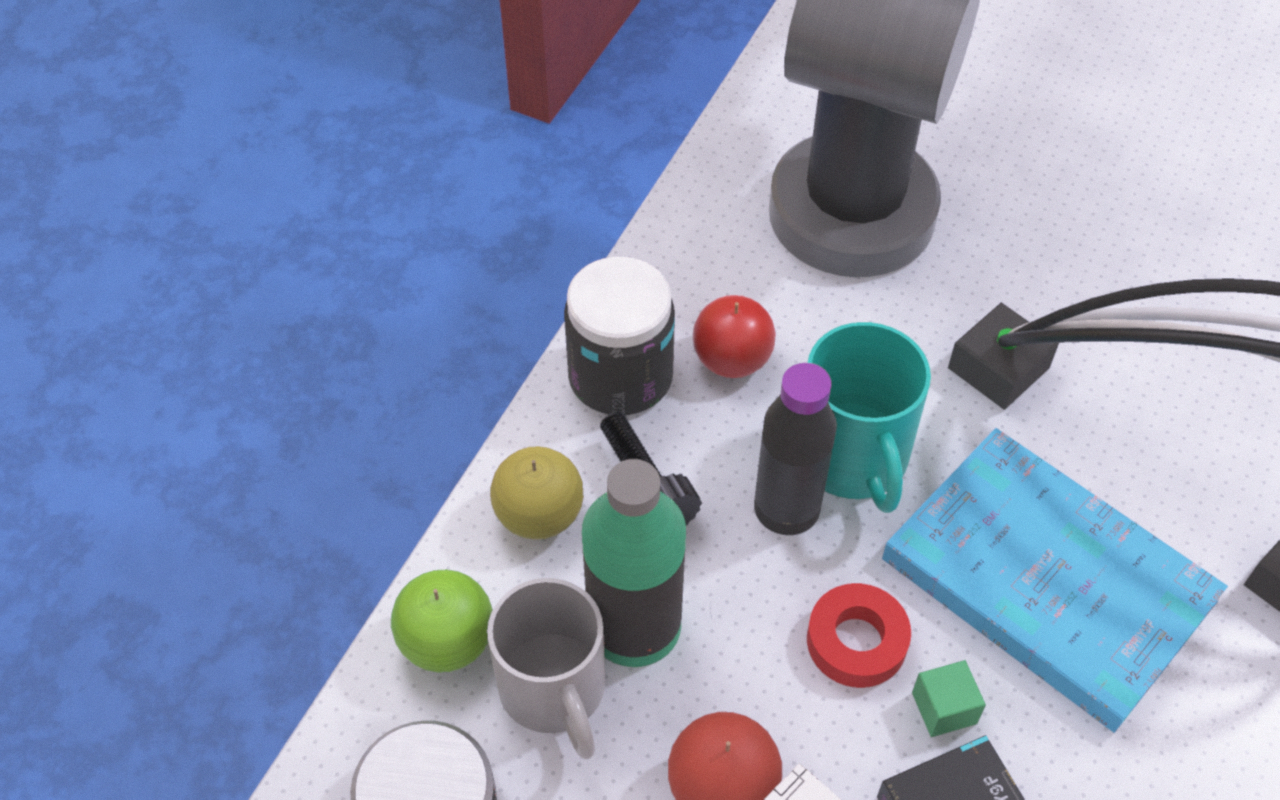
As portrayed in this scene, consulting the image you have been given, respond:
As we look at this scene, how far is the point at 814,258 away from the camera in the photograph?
115.1 cm

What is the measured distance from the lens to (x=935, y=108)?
101.0 centimetres

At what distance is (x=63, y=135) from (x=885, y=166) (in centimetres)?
149.7

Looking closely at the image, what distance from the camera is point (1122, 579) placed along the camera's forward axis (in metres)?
0.98

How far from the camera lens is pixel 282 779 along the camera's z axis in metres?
0.93

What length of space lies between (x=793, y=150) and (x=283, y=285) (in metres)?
1.02

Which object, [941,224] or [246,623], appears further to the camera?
[246,623]

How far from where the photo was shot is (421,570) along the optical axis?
1013mm

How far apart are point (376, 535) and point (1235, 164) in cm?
104.4

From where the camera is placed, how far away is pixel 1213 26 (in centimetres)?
132.3

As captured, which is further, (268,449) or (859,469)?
(268,449)

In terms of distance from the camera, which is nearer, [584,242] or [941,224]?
[941,224]

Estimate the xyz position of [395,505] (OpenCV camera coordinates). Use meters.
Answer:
(-0.296, 0.128, 1.820)

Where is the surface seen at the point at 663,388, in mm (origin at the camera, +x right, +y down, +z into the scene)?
(17, -8, 1078)

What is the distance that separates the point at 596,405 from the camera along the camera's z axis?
3.526 ft

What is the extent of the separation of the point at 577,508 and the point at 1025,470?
0.31 meters

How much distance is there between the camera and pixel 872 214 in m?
1.14
